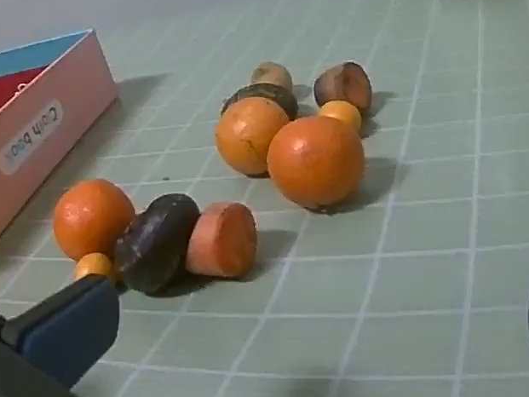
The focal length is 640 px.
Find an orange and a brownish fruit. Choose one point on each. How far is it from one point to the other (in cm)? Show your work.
Orange: pixel (315, 162), depth ≈ 26.4 cm
Brownish fruit: pixel (343, 81), depth ≈ 34.0 cm
Offset in the image plane ≈ 4.2 cm
Depth offset = 34.0 - 26.4 = 7.6 cm
Total distance = sqrt(offset in the image plane^2 + depth offset^2) = sqrt(4.2^2 + 7.6^2) = 8.7 cm
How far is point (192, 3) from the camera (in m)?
0.706
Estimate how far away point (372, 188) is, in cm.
29.0
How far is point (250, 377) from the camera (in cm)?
20.1
